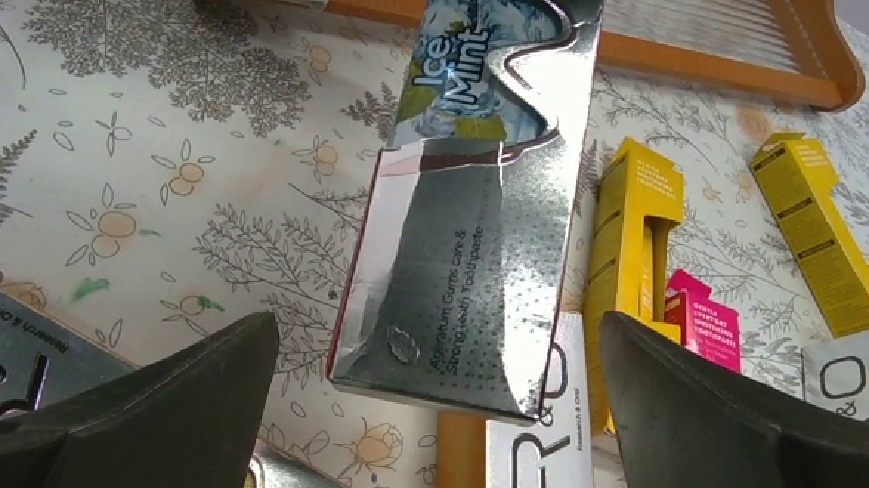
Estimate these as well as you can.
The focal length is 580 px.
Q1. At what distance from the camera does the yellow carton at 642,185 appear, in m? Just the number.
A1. 0.306

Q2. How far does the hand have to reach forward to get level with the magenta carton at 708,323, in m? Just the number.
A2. 0.074

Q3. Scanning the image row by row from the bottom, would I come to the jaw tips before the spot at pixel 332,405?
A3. no

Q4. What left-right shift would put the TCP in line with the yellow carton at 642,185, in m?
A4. 0.107 to the right

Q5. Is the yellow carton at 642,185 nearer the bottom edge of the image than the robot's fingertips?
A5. no

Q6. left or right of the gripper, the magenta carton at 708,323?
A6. right

